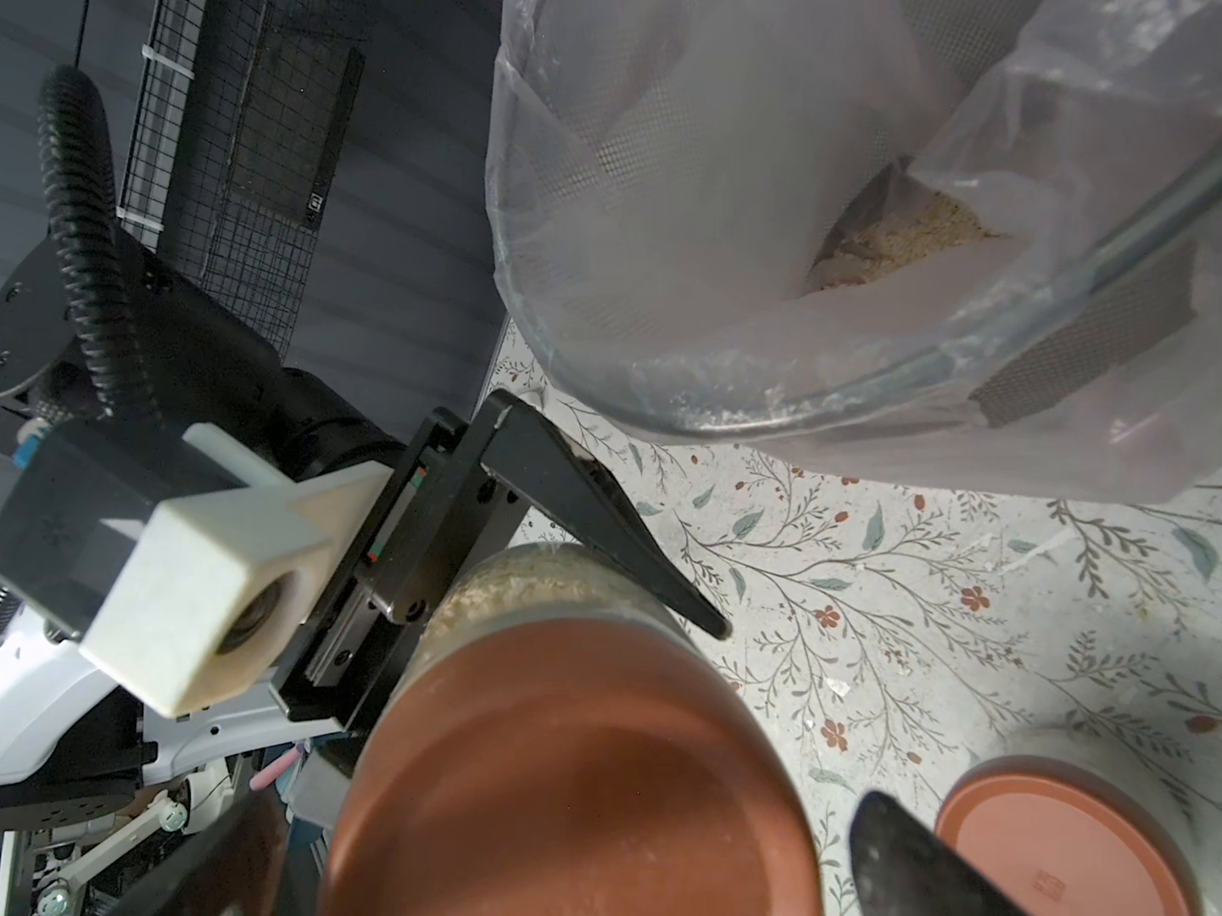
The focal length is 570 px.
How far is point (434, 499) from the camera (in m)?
0.165
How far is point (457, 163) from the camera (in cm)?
67.7
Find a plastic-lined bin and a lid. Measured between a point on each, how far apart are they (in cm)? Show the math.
Plastic-lined bin: at (708, 264), depth ≈ 31.6 cm
Lid: at (568, 828), depth ≈ 8.5 cm
Difference across the image ≈ 18.4 cm
Depth difference = 31.6 - 8.5 = 23.1 cm
Straight-line distance = √(difference across the image² + depth difference²) = √(18.4² + 23.1²) = 29.5 cm
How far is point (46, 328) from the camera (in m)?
0.153
